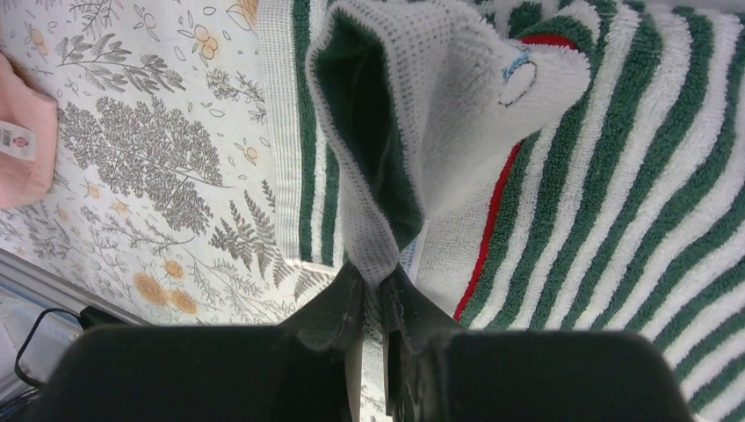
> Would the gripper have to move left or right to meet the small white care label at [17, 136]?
left
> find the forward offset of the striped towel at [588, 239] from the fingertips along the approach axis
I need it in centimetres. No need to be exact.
about 2 centimetres
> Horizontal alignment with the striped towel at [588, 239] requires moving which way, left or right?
right
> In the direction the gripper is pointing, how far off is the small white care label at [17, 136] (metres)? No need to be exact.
about 0.16 metres
